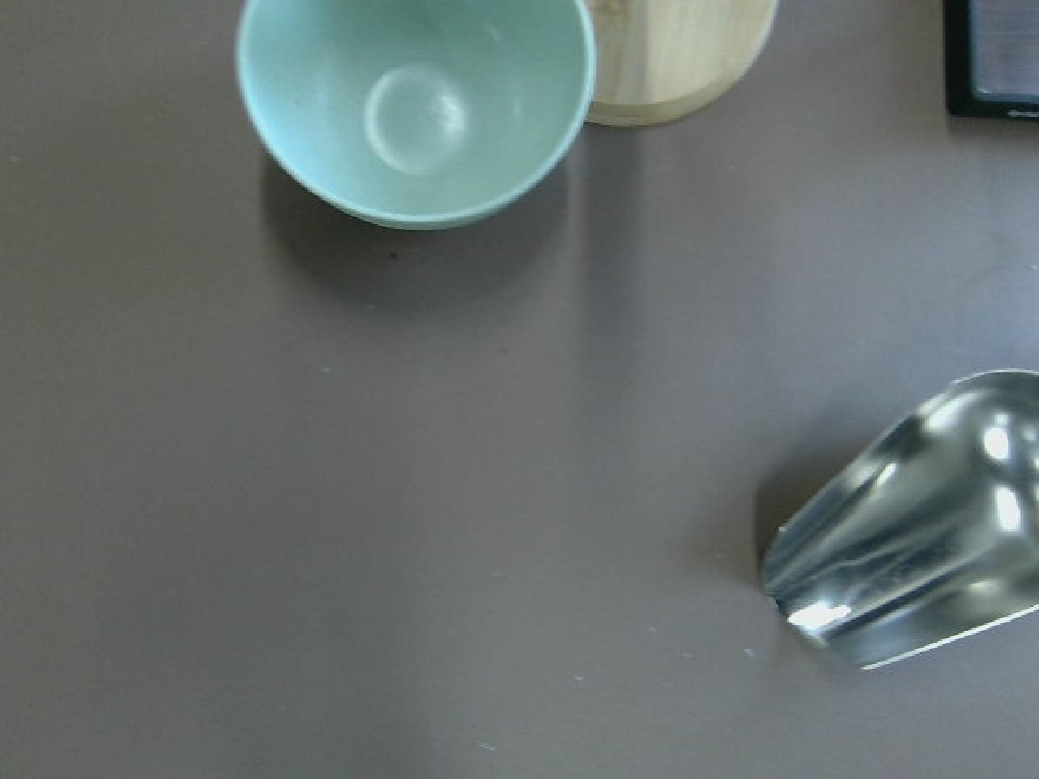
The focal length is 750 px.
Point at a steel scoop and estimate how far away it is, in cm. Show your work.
Location: (911, 555)
Edges: (883, 433), (957, 636)
Apparent size = √((957 − 883)² + (636 − 433)²) = 216 px
Real size ≈ 9.0 cm
Distance from the camera = focal length × real size / apparent size = 750 × 9.0 / 216 = 31.2 cm
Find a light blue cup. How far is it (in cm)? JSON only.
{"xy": [416, 112], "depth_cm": 33.0}
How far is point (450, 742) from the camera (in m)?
0.31
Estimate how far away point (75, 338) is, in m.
0.32
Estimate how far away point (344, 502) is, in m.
0.32
